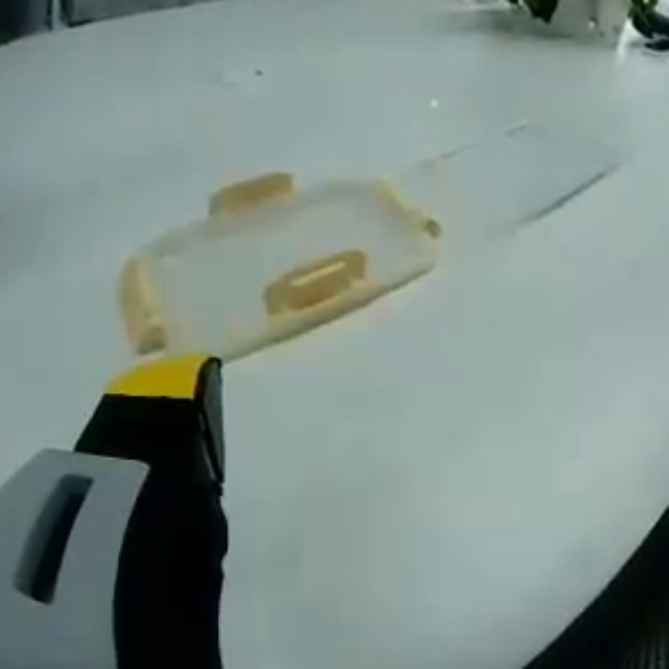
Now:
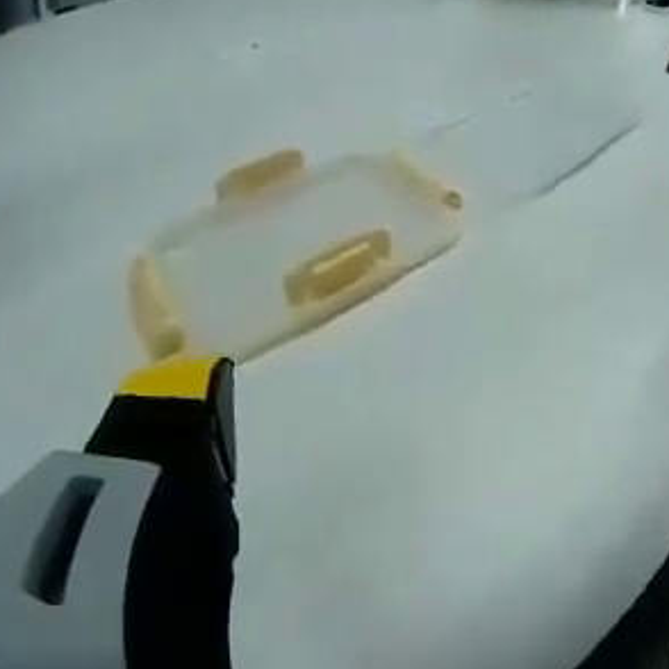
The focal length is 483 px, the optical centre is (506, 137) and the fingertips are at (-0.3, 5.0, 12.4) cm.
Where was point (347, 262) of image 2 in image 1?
[323, 278]
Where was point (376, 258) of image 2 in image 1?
[351, 277]
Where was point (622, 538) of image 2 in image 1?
[590, 546]
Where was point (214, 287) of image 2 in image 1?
[200, 293]
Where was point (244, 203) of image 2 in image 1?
[235, 218]
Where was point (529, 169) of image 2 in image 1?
[512, 202]
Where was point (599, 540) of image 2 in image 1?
[569, 549]
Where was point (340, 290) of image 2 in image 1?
[317, 303]
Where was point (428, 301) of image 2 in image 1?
[401, 319]
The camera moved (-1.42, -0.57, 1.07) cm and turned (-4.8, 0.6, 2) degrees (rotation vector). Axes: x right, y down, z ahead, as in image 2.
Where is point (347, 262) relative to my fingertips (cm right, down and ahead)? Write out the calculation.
Match in image 1: (323, 278)
Lens distortion: too large to triangulate
Estimated depth ≈ 21.8 cm
Right of the camera ≈ -7.7 cm
Down from the camera ≈ 6.0 cm
From the fingertips = (right, down, depth) − fingertips = (-7.7, 6.0, 21.8) − (-0.3, 5.0, 12.4) = (-7.4, 1.0, 9.4) cm
Between the fingers? no
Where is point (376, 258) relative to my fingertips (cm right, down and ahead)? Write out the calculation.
Match in image 1: (351, 277)
Lens distortion: too large to triangulate
Estimated depth ≈ 23.2 cm
Right of the camera ≈ -6.6 cm
Down from the camera ≈ 6.1 cm
From the fingertips = (right, down, depth) − fingertips = (-6.6, 6.1, 23.2) − (-0.3, 5.0, 12.4) = (-6.3, 1.1, 10.8) cm
Between the fingers? no
